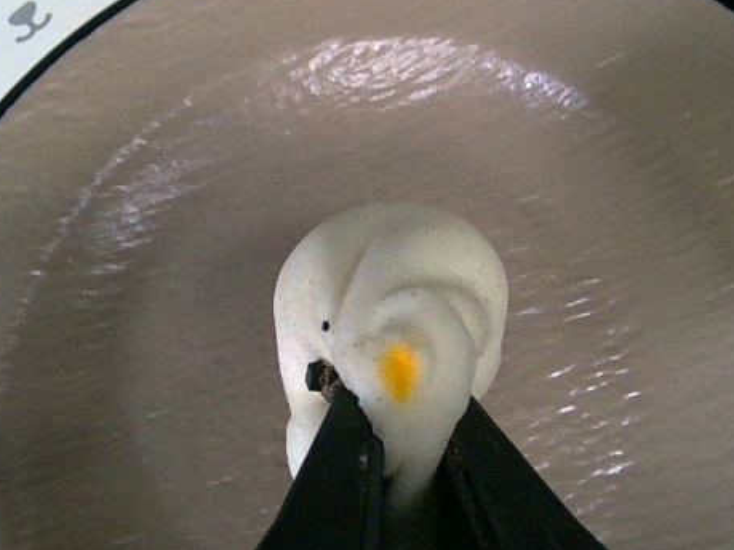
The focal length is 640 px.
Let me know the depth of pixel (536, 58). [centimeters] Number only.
14.6
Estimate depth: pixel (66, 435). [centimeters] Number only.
14.2
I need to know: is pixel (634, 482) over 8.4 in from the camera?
No.
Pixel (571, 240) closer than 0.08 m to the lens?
No.
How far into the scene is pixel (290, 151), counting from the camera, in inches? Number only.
6.3
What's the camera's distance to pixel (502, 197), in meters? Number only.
0.149
